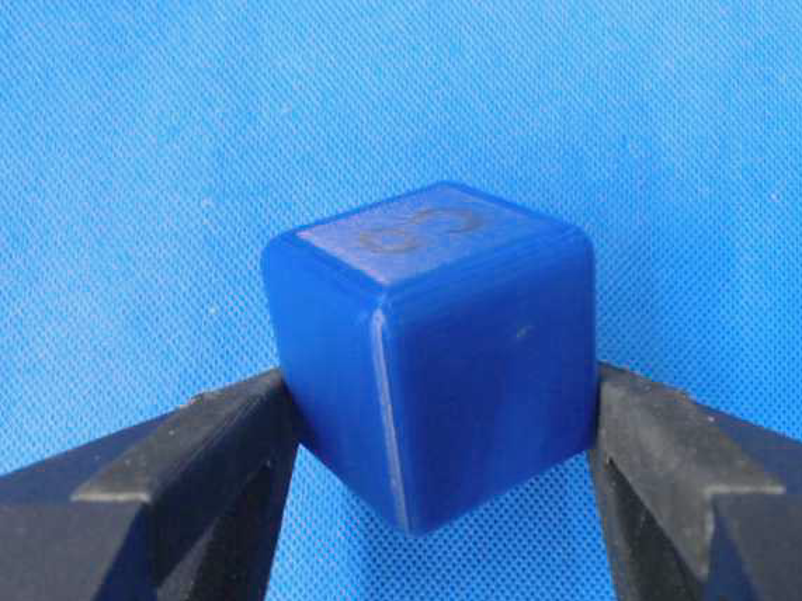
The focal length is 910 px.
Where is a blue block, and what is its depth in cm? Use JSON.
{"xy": [431, 309], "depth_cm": 10.3}
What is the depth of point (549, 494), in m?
0.18
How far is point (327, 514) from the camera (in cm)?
17.4
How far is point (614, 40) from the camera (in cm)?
19.9
